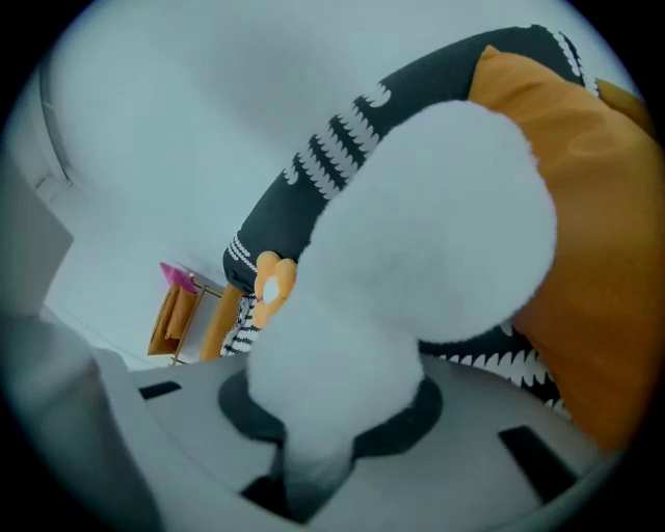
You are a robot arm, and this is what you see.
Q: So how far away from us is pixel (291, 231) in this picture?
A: ~47.6 cm.
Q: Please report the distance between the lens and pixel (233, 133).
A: ~31.0 cm.
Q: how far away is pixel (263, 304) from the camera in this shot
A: ~54.3 cm.
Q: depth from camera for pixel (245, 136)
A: ~31.9 cm.
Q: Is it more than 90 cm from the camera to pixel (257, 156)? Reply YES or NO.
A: NO.
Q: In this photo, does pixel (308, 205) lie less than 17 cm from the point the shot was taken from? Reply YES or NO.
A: NO.
